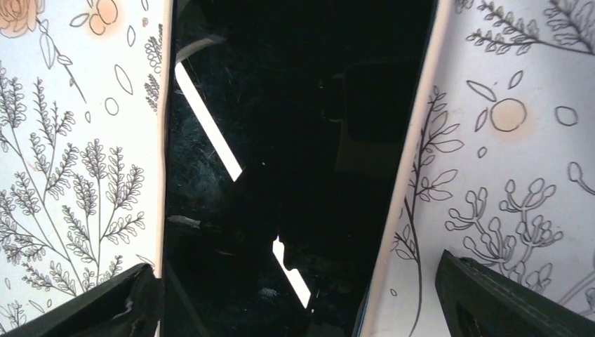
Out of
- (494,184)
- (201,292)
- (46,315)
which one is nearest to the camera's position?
(46,315)

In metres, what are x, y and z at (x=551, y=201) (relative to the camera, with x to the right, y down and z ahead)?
(0.072, 0.009, 0.085)

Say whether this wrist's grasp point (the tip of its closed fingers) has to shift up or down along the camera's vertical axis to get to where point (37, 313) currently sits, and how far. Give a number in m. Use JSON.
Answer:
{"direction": "down", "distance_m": 0.034}

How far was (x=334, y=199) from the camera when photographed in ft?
0.32

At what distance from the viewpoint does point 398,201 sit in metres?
0.09

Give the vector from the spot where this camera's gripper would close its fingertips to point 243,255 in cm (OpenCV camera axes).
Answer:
(-2.2, -0.4, 1.2)

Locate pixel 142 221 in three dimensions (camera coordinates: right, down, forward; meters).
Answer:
(-0.061, 0.020, 0.117)

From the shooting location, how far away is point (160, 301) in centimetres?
9.7

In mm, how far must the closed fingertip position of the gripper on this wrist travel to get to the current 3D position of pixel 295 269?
10

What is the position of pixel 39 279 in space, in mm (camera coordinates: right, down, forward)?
(-119, 50, 137)

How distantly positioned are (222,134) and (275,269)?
50 millimetres

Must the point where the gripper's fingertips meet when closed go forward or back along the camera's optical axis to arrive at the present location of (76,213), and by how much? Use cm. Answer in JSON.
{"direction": "forward", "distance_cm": 2.9}

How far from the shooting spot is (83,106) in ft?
0.37

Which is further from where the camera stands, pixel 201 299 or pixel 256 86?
pixel 201 299

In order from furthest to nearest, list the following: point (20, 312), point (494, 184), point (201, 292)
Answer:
point (20, 312) > point (201, 292) > point (494, 184)

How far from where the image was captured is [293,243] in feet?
0.34

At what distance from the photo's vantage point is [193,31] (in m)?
0.10

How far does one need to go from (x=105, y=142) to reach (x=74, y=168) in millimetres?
20

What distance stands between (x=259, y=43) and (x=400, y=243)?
7.7cm

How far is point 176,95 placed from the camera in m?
0.10

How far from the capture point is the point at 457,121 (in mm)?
86

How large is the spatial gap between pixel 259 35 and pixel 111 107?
0.204 feet

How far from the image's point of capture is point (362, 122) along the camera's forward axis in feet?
0.29

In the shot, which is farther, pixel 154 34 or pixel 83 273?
pixel 83 273

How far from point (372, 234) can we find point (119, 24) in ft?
0.36
